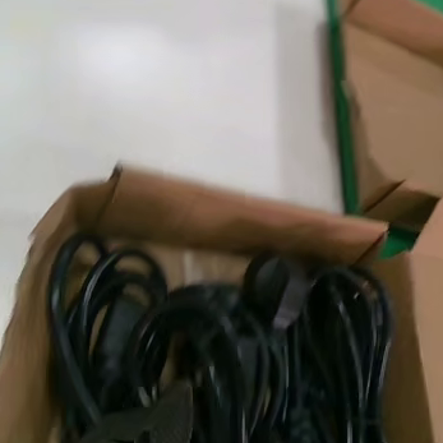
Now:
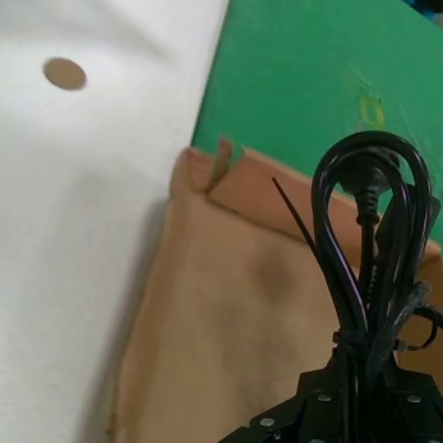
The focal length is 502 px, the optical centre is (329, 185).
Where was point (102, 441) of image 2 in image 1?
[334, 131]
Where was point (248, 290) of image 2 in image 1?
[383, 70]
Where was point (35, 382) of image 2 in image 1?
[295, 101]
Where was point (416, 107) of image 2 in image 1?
out of view
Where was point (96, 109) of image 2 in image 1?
out of view
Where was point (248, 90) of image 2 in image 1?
out of view
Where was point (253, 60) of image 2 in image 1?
out of view
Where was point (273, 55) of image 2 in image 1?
out of view
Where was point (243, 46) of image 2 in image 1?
out of view
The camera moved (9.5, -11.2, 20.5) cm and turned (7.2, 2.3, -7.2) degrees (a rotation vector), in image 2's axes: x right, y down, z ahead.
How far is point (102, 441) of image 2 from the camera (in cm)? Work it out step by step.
Same point in image 1: (334, 131)
Lens distortion: small
With the camera's turn undone = (334, 131) rotated by (-7.2, -2.3, 7.2) degrees = (317, 194)
Disparity in y = 194 − 441 = -247 px
Pixels from centre = 194 − 185 = 9 px
Depth = (focal length × move down − pixels from centre × move ahead) ÷ disparity = (502 × (-11.2) − 9 × 20.5) ÷ (-247) = (-5622.4 − 184.5) ÷ (-247) = -5806.9 ÷ (-247) = 23.5 cm
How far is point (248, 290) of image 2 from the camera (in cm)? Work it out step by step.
Same point in image 1: (383, 70)
Lens distortion: small
With the camera's turn undone = (383, 70) rotated by (-7.2, -2.3, 7.2) degrees = (372, 141)
Disparity in y = 141 − 290 = -149 px
Pixels from centre = 141 − 185 = -44 px
Depth = (focal length × move down − pixels from centre × move ahead) ÷ disparity = (502 × (-11.2) − (-44) × 20.5) ÷ (-149) = (-5622.4 − (-902)) ÷ (-149) = -4720.4 ÷ (-149) = 31.7 cm
